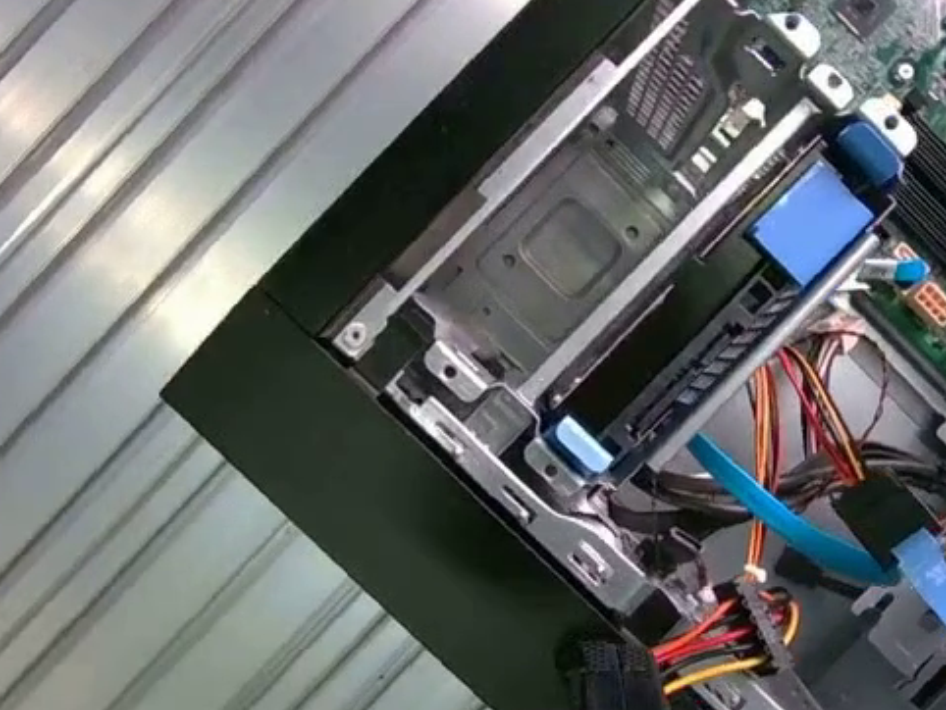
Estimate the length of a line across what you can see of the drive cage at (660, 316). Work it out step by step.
Physical span ≈ 14.1 cm
Edges: (482, 498), (873, 100)
Span in the image = √((873 − 482)² + (498 − 100)²) = 558 px
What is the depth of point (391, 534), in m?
0.185
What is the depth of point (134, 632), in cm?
36.0
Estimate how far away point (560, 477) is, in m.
0.199
